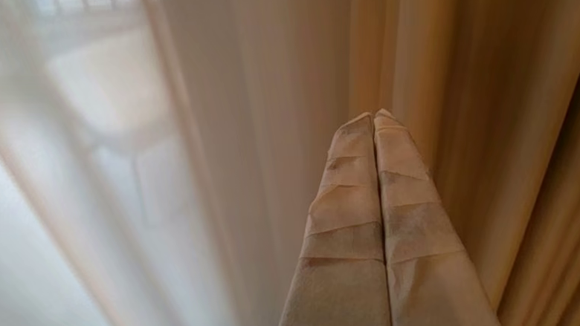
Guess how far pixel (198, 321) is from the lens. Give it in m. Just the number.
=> 0.837
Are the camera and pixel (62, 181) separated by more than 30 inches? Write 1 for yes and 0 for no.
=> 0
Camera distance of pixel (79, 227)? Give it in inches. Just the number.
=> 26.7
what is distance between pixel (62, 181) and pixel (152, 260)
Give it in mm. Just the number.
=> 179
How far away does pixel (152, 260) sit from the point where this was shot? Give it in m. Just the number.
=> 0.730
